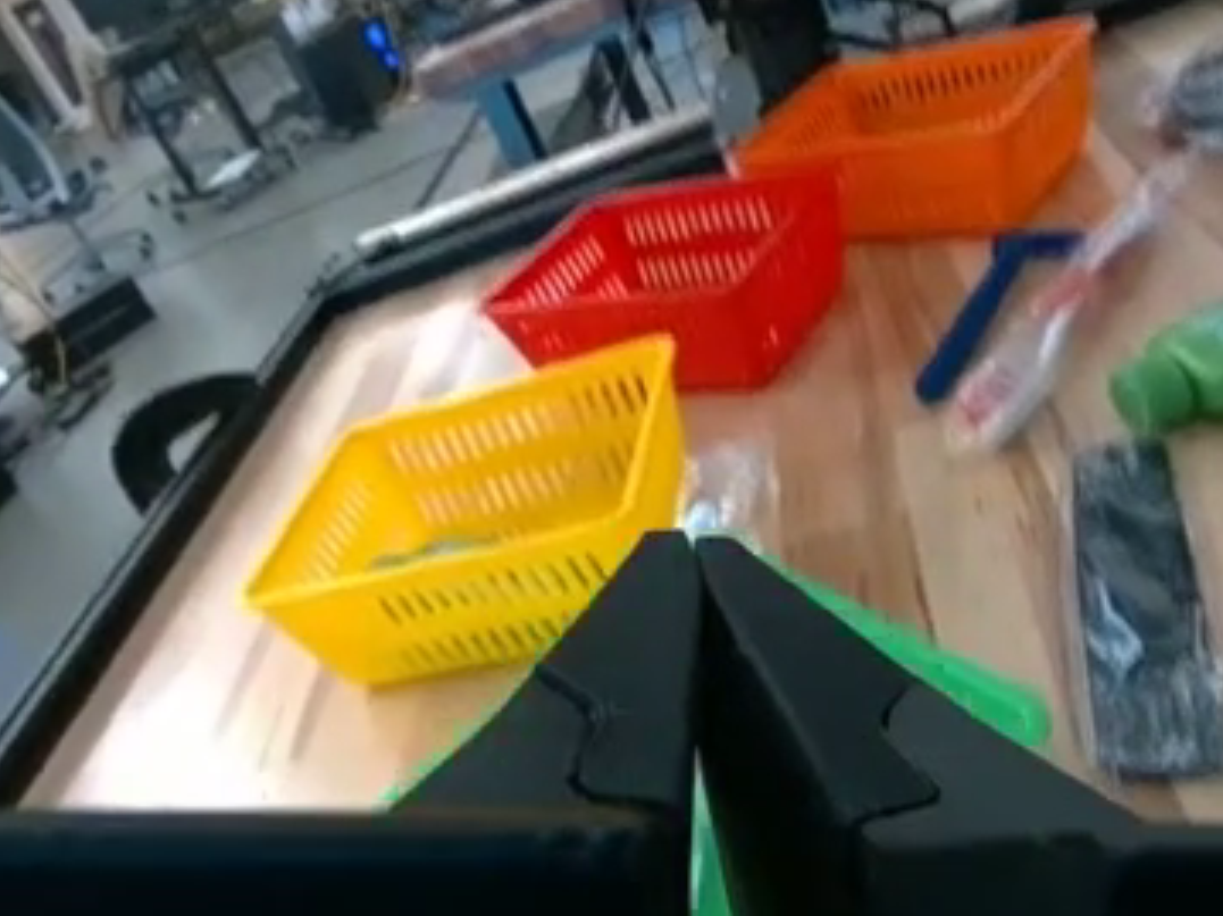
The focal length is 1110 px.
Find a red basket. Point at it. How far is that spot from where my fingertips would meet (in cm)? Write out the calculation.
Where the fingertips would meet: pixel (699, 608), depth ≈ 11.0 cm
Red basket: pixel (700, 257), depth ≈ 55.7 cm
Forward = object depth − fingertip depth = 55.7 − 11.0 = 44.7 cm
Right of the fingertips ≈ 4.2 cm
Down from the fingertips ≈ -9.8 cm
Straight-line distance = √(forward² + right² + down²) = √(44.7² + 4.2² + (-9.8)²) = 46.0 cm
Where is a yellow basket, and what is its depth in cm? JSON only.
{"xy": [488, 495], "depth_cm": 45.7}
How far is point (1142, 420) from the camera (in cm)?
34.3
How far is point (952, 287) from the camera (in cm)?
47.3
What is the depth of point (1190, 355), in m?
0.334
